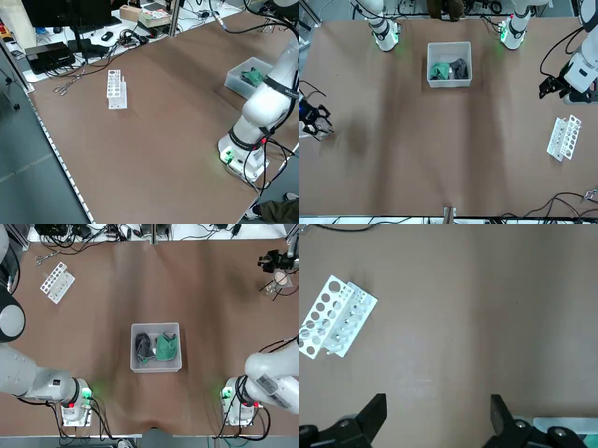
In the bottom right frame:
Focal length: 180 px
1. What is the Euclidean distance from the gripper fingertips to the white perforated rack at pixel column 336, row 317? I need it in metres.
Approximately 0.435 m.
